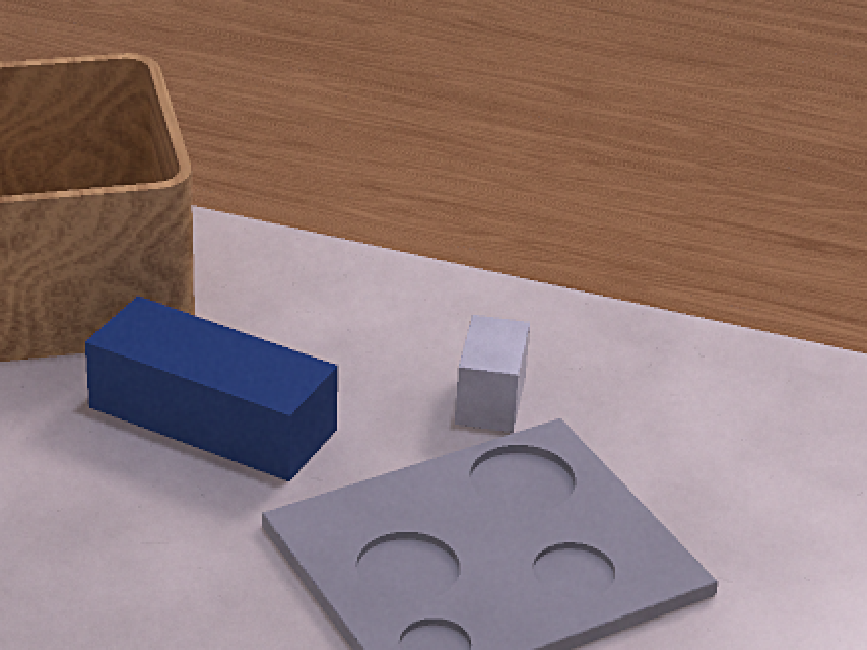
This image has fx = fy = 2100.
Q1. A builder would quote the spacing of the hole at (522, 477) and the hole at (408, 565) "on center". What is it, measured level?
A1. 8.0 cm

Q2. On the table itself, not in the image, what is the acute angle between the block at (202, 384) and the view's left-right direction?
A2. 27°

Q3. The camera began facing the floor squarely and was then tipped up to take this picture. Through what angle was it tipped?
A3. 55°

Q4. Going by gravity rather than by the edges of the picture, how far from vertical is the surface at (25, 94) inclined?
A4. 0°

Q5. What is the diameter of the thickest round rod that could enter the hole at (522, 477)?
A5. 4.8 cm

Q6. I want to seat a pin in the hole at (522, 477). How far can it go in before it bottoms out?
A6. 0.5 cm

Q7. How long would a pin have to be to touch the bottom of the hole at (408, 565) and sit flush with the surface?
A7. 0.4 cm

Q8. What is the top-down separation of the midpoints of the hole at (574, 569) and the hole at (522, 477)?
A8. 6.4 cm

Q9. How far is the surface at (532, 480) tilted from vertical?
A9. 90°

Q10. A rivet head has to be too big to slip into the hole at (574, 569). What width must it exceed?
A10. 3.6 cm

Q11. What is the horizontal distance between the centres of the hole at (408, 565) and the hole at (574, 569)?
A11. 7.1 cm

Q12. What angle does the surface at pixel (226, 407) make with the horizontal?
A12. 90°

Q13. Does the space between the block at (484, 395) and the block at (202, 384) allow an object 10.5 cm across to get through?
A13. no

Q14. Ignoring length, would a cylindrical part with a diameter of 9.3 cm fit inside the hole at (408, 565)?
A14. no

